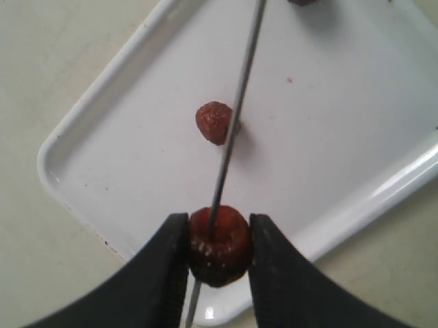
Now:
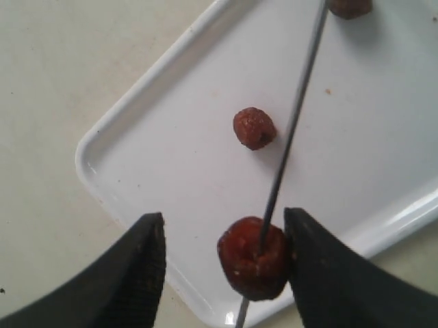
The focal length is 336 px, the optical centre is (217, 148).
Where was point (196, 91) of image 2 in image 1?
[156, 88]
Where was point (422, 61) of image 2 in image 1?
[379, 43]
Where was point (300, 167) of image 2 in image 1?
[267, 158]
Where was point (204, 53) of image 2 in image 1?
[162, 48]
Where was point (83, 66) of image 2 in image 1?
[37, 69]
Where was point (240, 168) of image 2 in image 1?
[208, 163]
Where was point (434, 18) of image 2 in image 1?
[389, 0]
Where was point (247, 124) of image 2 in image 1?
[209, 119]
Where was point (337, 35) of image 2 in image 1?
[293, 22]
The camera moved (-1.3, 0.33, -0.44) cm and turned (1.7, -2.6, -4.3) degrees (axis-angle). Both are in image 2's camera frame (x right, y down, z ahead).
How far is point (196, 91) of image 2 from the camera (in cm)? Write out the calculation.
Same point in image 1: (156, 88)
Lens distortion: small
With the camera's turn undone = (156, 88) rotated by (-1.7, 2.6, 4.3) degrees = (176, 95)
Parallax in x = 176 − 196 = -20 px
Pixels from centre = 176 − 217 = -41 px
Depth = (focal length × move right − pixels from centre × move ahead) ÷ parallax = (336 × (-1.3) − (-41) × (-0.44)) ÷ (-20) = (-436.8 − 18.04) ÷ (-20) = -454.84 ÷ (-20) = 22.7 cm
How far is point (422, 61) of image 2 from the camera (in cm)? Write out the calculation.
Same point in image 1: (379, 43)
Lens distortion: small
With the camera's turn undone = (379, 43) rotated by (-1.7, 2.6, 4.3) degrees = (404, 65)
Parallax in x = 404 − 422 = -18 px
Pixels from centre = 404 − 217 = 187 px
Depth = (focal length × move right − pixels from centre × move ahead) ÷ parallax = (336 × (-1.3) − 187 × (-0.44)) ÷ (-18) = (-436.8 − (-82.28)) ÷ (-18) = -354.52 ÷ (-18) = 19.7 cm
